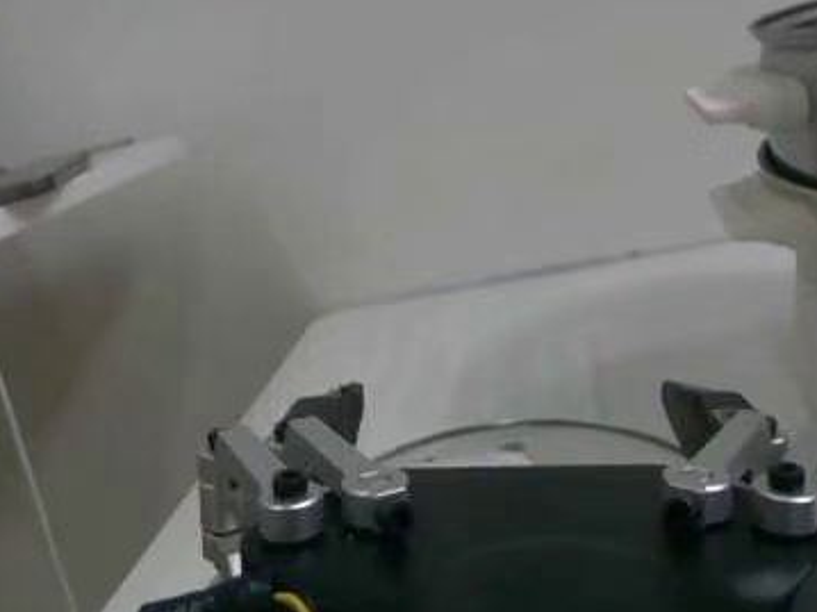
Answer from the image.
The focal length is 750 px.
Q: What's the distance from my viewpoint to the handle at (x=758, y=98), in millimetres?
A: 348 mm
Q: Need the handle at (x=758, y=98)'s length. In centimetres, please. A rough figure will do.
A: 6 cm
